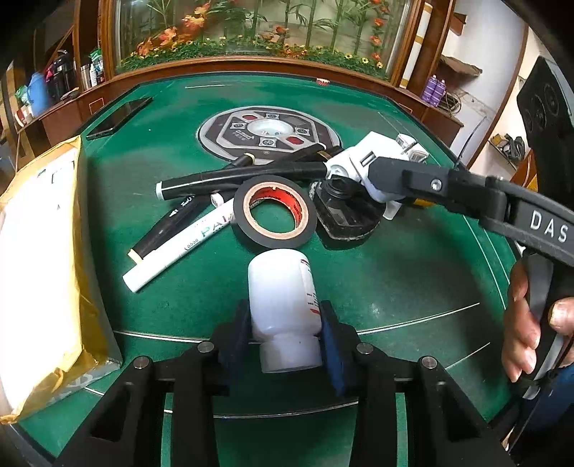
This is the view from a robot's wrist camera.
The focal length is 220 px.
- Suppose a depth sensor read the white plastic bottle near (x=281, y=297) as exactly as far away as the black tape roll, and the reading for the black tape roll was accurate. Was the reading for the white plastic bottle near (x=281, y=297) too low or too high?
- too high
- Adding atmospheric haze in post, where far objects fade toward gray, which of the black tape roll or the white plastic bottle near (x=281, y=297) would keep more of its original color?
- the white plastic bottle
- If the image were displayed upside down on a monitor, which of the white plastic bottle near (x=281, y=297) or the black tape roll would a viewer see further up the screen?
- the white plastic bottle
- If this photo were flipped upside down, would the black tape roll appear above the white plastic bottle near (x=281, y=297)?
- no
